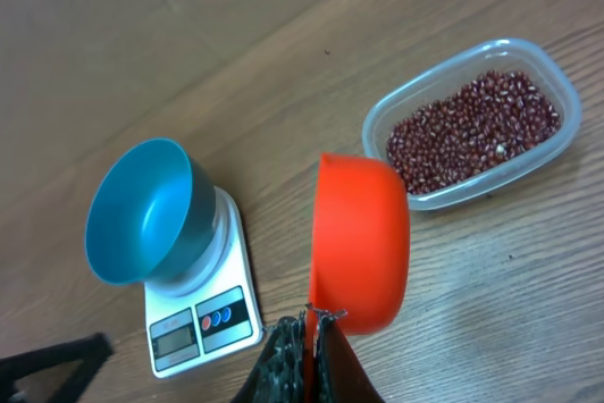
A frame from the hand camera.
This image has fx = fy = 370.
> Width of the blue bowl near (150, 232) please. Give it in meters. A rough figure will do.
0.16 m.
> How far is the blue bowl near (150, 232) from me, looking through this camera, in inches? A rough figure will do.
18 in.
